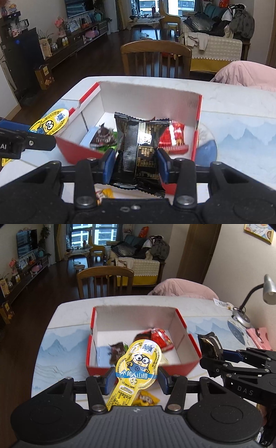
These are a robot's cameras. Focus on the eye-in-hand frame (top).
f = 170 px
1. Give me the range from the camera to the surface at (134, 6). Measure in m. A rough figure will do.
4.3 meters from the camera.
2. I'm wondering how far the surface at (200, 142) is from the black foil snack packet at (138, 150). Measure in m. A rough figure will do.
Around 0.3 meters, point to point.
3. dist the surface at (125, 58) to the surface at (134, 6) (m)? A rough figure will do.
It's about 4.3 meters.
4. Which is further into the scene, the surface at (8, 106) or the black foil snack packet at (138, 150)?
Probably the surface at (8, 106).
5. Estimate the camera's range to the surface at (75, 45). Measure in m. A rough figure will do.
It's roughly 3.0 meters from the lens.
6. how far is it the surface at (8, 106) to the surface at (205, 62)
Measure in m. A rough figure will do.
Around 2.5 meters.
